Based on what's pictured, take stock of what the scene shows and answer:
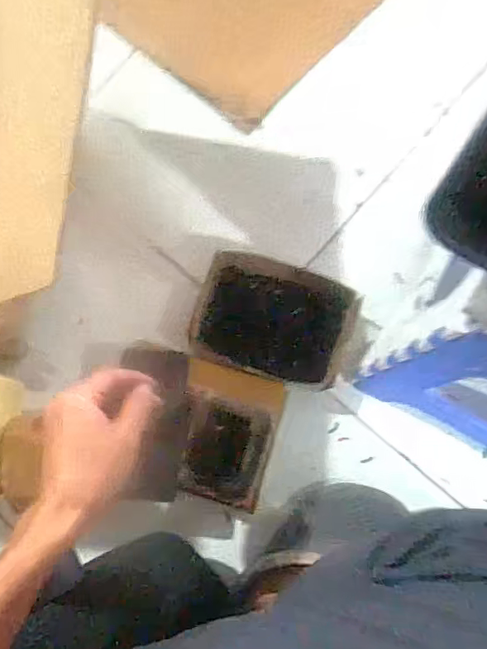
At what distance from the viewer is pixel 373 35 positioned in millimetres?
788

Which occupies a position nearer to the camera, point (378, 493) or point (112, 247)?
point (378, 493)

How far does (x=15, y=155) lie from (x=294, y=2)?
65.1cm

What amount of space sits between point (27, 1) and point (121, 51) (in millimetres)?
315

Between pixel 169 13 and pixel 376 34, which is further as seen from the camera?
pixel 169 13

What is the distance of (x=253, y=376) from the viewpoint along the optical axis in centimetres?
65.9

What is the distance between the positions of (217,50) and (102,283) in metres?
0.549

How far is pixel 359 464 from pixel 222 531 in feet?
0.624

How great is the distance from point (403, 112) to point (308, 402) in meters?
0.396

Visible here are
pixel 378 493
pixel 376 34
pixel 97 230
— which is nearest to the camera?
pixel 378 493

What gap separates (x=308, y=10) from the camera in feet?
3.172

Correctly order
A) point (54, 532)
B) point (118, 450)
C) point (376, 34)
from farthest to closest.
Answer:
1. point (376, 34)
2. point (118, 450)
3. point (54, 532)

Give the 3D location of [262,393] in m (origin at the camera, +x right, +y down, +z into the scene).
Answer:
(0.021, 0.090, 0.657)

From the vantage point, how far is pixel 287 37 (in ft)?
3.256

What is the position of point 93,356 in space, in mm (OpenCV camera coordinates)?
(-206, 46, 684)

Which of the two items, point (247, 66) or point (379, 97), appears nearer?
point (379, 97)

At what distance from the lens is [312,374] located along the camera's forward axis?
25.79 inches

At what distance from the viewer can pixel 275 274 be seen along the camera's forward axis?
25.77 inches

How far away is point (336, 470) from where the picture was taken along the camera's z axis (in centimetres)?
65.1

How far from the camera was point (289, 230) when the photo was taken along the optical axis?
0.738 meters

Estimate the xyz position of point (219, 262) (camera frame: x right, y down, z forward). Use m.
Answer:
(-0.033, -0.072, 0.651)

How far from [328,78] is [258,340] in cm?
38.8

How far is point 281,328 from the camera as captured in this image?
25.93 inches
